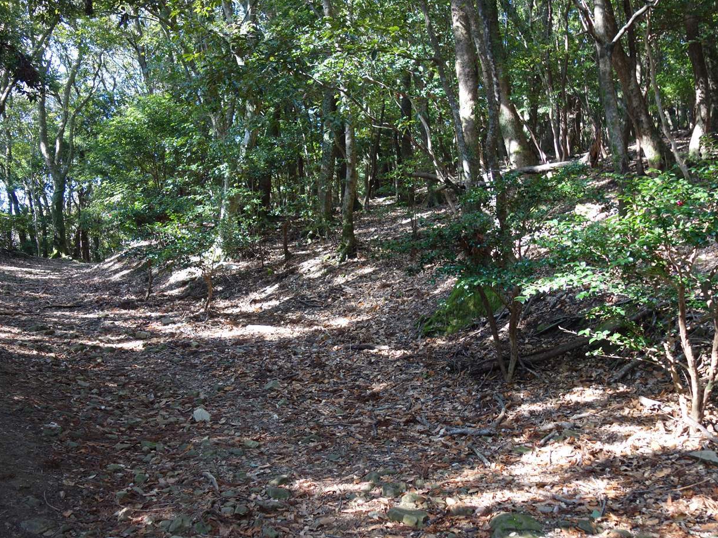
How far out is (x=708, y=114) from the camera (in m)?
13.7

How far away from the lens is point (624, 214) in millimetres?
5379

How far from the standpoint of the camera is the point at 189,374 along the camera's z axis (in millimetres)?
8366

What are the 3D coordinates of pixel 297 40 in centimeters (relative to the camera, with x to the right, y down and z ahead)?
(-112, -416, 1039)

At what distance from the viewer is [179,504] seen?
4621 mm

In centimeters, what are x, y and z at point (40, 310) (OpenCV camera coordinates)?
(-720, 95, 1272)

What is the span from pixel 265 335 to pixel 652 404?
23.0ft

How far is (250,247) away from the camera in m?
17.6

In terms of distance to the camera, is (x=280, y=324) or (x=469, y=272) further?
(x=280, y=324)

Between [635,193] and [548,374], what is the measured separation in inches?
102

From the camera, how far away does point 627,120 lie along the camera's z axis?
21.8m

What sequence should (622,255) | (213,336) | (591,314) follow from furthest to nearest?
(213,336) → (591,314) → (622,255)

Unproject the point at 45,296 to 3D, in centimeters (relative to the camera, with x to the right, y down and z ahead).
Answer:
(-880, 79, 1581)

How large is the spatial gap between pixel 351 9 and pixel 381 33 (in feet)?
12.5

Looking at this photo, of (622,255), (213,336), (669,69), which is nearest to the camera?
(622,255)

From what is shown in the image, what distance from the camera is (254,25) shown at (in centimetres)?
1275

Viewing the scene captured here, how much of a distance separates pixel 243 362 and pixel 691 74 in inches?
856

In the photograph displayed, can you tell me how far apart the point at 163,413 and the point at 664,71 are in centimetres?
2502

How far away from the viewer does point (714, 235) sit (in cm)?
469

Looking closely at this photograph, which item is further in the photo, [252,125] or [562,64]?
[562,64]

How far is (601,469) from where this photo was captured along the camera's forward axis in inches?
195

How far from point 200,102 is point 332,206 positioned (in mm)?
6244

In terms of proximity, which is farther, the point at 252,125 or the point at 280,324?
the point at 252,125
